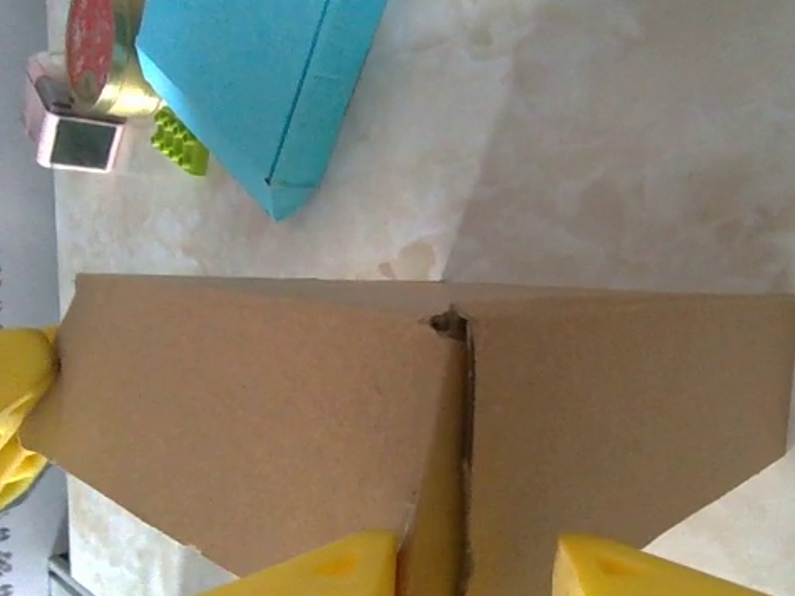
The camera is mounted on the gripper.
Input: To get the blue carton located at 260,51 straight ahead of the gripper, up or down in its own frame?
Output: Up
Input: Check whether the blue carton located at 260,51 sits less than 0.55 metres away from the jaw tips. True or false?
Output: True
